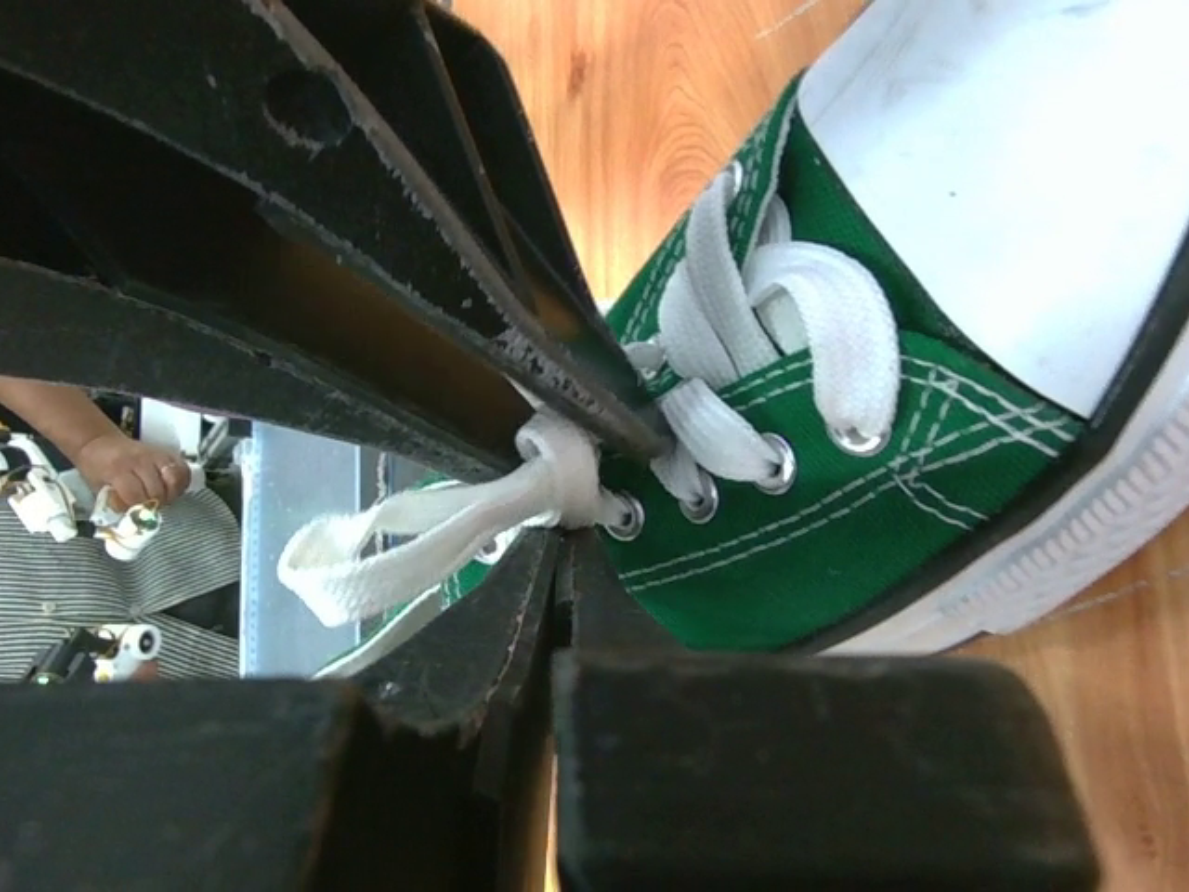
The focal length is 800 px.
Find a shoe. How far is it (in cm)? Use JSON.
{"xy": [976, 314], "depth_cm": 10.0}
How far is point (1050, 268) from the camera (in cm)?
9.4
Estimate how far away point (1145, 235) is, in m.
0.087
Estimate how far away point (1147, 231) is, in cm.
8.7
